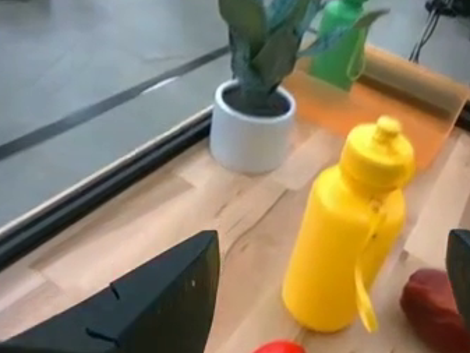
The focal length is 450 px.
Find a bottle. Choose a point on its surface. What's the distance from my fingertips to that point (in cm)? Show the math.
Where the fingertips would meet: at (337, 246), depth ≈ 11.0 cm
Bottle: at (354, 214), depth ≈ 30.5 cm
Ahead = object depth - fingertip depth = 30.5 - 11.0 = 19.5 cm
Right of the fingertips ≈ 3.0 cm
Down from the fingertips ≈ 1.2 cm
Distance = √(ahead² + right² + down²) = √(19.5² + 3.0² + 1.2²) = 19.8 cm
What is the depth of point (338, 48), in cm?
62.5
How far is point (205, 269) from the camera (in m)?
0.09
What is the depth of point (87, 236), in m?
0.41
